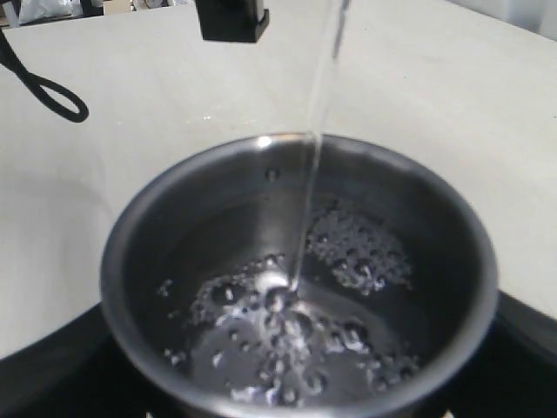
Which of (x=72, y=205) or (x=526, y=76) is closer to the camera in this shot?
(x=72, y=205)

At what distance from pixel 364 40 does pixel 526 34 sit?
0.568ft

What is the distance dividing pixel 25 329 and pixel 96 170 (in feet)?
0.39

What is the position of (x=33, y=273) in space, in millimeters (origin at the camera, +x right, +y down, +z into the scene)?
(-126, 43, 224)

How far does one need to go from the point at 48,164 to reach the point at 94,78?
0.13 meters

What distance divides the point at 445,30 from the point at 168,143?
329 mm

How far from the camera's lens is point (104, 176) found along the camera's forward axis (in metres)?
0.28

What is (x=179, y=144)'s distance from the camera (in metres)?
0.31

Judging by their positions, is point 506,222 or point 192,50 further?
point 192,50

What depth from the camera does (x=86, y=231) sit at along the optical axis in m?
0.25

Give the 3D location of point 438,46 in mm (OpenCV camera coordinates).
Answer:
(160, -142, 431)

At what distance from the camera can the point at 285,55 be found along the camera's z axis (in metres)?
0.43

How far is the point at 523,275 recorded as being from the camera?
0.21 meters

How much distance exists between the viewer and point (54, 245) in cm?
23.9

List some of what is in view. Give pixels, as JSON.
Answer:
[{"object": "water", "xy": [315, 114]}]

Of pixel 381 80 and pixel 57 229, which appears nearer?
pixel 57 229

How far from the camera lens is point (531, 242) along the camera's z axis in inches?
8.90

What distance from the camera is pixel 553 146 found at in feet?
0.96
